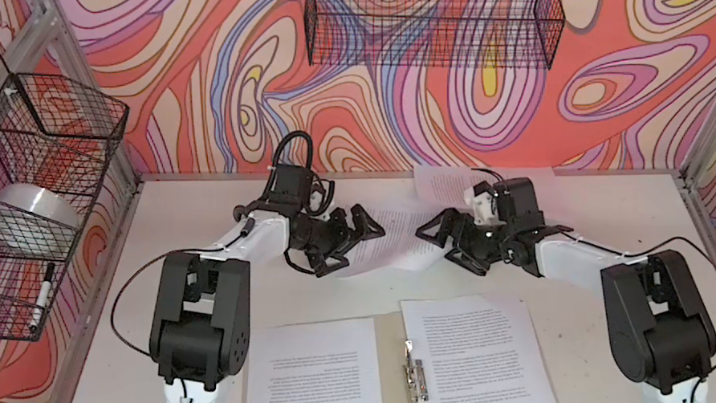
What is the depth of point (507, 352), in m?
0.973
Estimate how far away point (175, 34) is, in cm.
102.4
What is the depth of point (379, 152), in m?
1.245
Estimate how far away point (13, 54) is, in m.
0.867
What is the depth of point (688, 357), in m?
0.621
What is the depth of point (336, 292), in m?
1.072
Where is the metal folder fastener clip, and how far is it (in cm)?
(416, 388), 92.2 cm
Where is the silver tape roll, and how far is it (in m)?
(22, 217), 0.708 m
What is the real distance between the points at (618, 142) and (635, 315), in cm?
71.3
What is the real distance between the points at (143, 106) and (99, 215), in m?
0.232
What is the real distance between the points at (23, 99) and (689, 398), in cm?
95.6
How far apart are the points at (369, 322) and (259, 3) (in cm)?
56.9
